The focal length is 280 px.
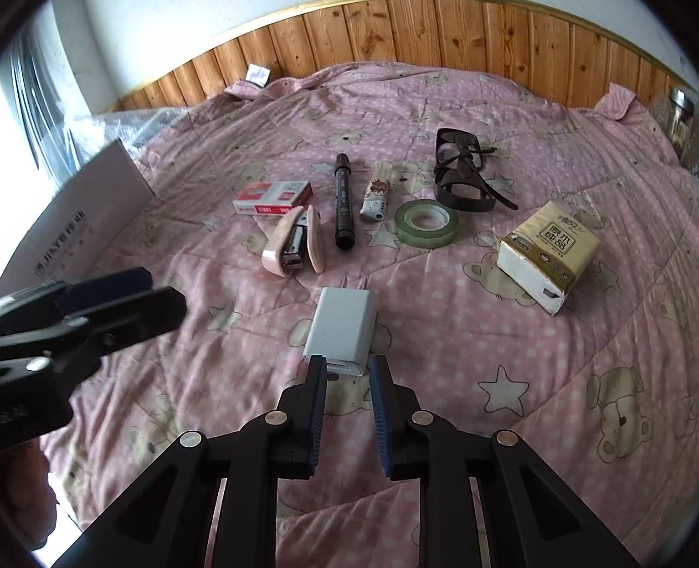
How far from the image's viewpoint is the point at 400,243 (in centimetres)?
19.8

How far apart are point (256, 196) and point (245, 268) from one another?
0.082 metres

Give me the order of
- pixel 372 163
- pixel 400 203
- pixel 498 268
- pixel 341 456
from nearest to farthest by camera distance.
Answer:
pixel 341 456, pixel 498 268, pixel 400 203, pixel 372 163

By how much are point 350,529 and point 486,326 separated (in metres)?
0.129

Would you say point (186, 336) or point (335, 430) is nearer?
point (335, 430)

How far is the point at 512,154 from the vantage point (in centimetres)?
25.6

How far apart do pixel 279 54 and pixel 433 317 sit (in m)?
0.681

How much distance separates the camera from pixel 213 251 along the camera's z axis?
0.748 ft

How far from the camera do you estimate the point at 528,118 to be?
316 millimetres

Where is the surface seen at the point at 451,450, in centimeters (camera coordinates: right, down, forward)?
(2.7, 4.4, 6.2)

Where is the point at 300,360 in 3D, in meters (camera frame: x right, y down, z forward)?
(-0.027, 0.043, 0.152)

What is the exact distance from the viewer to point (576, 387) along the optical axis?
110mm

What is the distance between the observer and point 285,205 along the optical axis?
0.758ft

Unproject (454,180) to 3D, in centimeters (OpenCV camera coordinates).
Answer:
(7.9, -7.9, 19.4)

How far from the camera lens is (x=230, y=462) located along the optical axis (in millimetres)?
62

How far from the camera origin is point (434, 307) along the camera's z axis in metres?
0.161

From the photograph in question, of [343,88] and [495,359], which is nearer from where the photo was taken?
[495,359]

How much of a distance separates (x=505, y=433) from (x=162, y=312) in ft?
0.423

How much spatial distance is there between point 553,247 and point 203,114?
741 millimetres

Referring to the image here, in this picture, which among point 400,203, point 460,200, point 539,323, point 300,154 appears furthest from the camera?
point 300,154

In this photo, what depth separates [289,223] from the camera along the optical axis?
20.1 cm

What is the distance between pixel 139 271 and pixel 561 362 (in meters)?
0.245

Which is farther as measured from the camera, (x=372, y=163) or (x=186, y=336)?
(x=372, y=163)
